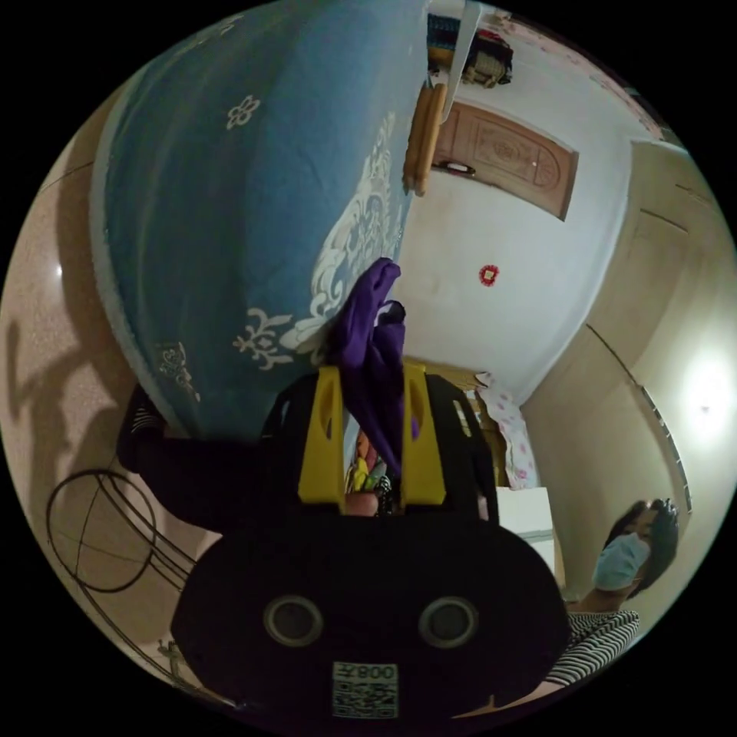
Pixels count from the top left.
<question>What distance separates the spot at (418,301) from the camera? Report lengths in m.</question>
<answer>3.38 m.</answer>
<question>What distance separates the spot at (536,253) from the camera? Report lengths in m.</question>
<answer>2.37 m.</answer>
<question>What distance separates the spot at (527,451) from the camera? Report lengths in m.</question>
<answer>2.72 m.</answer>
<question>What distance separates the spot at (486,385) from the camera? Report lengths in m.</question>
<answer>3.83 m.</answer>
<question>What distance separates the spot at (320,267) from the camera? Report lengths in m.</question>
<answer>0.18 m.</answer>
